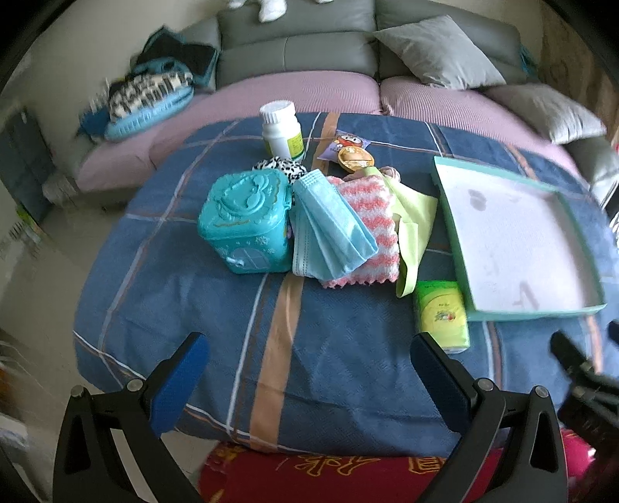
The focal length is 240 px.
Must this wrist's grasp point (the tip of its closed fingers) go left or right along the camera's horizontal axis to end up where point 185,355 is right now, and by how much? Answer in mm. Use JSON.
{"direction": "left", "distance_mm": 50}

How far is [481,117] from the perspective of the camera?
0.426 metres

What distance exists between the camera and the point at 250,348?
20.2 centimetres

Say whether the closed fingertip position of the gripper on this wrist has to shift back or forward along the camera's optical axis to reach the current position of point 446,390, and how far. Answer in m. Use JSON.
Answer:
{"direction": "back", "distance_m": 0.061}

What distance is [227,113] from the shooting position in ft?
1.840

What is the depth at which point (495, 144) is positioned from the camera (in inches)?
13.90

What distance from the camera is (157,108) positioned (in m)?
0.639

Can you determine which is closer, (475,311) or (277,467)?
(277,467)

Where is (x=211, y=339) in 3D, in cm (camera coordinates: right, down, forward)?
(-9.4, 7.1, 20.9)

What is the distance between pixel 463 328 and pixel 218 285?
244 millimetres

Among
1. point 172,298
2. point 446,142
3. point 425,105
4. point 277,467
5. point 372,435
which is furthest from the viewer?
point 425,105

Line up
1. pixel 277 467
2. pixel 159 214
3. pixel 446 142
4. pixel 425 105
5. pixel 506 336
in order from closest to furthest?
pixel 277 467 → pixel 506 336 → pixel 159 214 → pixel 446 142 → pixel 425 105

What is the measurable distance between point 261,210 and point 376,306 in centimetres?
13.1

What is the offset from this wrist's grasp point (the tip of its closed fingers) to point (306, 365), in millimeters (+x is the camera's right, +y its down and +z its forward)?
(-1, 48, 57)

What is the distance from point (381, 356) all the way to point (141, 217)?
1.321 feet

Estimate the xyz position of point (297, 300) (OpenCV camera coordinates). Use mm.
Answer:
(-10, 32, 223)

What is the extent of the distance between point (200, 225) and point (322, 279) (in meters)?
0.117

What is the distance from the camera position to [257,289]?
23.6cm

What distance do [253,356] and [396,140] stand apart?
397 millimetres

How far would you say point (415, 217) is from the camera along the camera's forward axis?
0.239 metres

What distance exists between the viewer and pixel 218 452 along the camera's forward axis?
0.160 metres

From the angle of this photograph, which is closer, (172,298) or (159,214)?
(172,298)

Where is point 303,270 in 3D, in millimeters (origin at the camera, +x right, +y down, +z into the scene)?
(-4, 4, 212)

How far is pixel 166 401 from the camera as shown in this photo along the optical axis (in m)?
0.063

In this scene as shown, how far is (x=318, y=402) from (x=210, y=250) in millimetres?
206

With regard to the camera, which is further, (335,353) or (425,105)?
(425,105)

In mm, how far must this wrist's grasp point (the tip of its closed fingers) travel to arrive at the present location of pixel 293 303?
92
